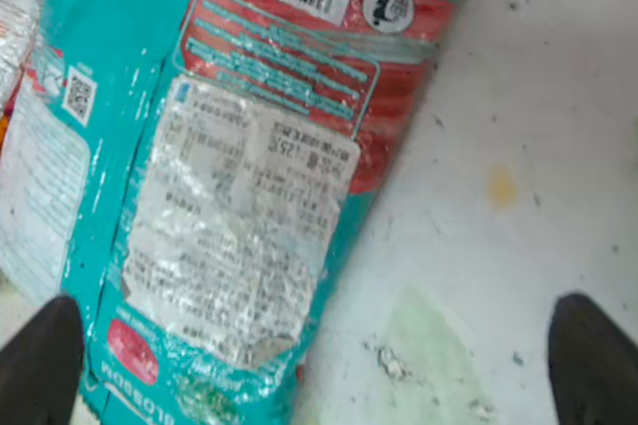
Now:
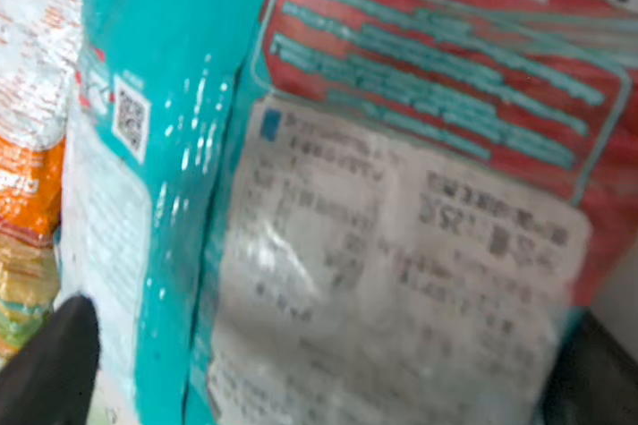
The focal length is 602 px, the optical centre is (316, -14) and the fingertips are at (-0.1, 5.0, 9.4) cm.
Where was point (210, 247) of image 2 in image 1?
[134, 176]
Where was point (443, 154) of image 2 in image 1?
[283, 111]
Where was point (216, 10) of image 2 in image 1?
[150, 23]
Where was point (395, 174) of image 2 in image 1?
[256, 123]
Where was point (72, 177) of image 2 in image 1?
[18, 146]
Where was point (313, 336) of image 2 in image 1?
[201, 223]
